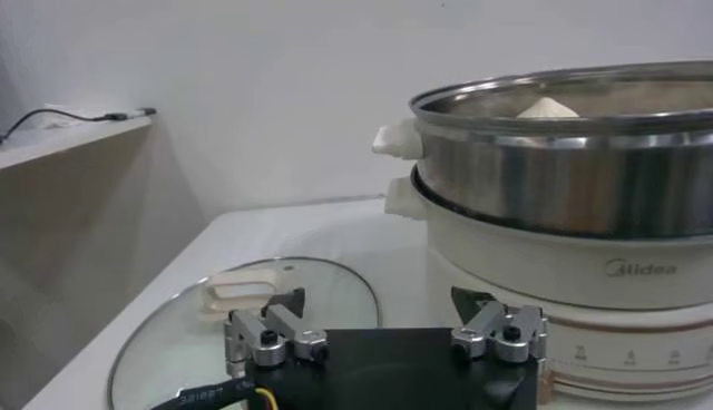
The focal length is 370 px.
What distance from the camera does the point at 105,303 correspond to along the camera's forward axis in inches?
34.43

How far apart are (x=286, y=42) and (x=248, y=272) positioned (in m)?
0.421

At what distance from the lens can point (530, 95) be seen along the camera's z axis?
428 millimetres

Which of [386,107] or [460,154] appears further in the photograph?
[386,107]

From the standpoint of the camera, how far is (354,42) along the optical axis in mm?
620

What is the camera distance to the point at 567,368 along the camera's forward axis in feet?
0.882

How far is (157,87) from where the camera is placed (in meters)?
0.670

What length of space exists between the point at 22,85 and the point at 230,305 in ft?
2.171

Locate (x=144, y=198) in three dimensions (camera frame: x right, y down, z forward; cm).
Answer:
(-45.0, -2.0, 75.8)

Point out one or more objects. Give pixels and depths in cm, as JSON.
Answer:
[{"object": "steamer wall", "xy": [557, 167], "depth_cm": 21.6}]

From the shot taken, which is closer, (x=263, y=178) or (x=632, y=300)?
(x=632, y=300)

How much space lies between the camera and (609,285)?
0.236 meters

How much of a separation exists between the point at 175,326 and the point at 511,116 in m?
0.470

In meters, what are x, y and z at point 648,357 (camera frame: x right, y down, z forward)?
(0.197, 0.101, 0.247)

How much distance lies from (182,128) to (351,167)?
333 millimetres

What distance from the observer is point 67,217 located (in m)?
0.785

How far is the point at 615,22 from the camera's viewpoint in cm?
58.3

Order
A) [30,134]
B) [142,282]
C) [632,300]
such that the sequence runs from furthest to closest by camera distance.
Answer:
[142,282] → [30,134] → [632,300]
